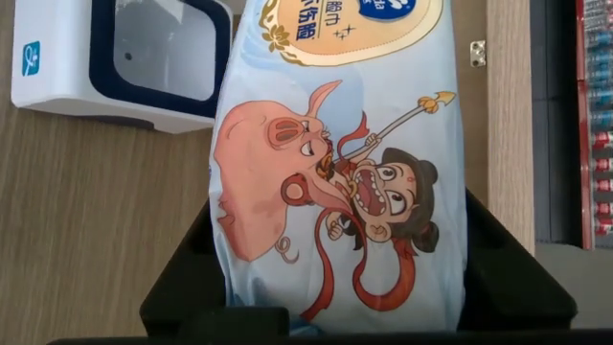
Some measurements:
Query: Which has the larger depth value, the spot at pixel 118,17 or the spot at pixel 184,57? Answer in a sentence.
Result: Out of the spot at pixel 118,17 and the spot at pixel 184,57, the one further from the camera is the spot at pixel 184,57.
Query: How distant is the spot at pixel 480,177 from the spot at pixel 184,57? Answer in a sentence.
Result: Measured point to point, the spot at pixel 184,57 and the spot at pixel 480,177 are 21.9 centimetres apart.
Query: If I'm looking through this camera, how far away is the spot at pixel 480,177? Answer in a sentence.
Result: From where the picture was taken, the spot at pixel 480,177 is about 21.2 centimetres away.
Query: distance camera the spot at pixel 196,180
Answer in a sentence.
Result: The spot at pixel 196,180 sits 30.7 centimetres from the camera.
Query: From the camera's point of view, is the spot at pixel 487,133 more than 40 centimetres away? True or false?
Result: false
